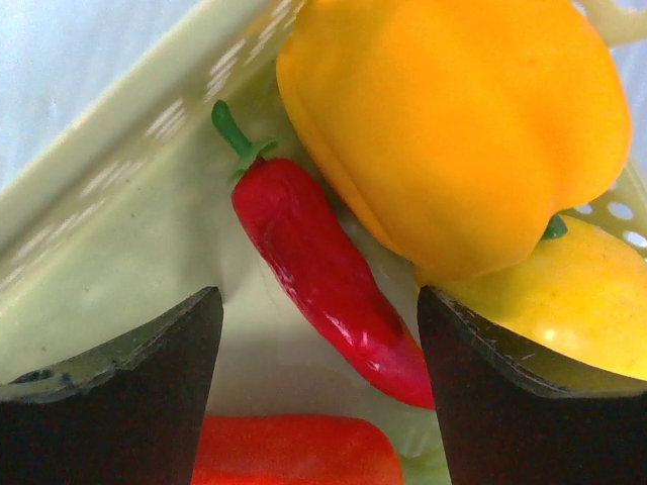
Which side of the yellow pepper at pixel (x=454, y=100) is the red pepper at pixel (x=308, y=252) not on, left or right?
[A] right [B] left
A
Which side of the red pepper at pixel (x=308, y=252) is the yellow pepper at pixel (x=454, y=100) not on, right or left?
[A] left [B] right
A
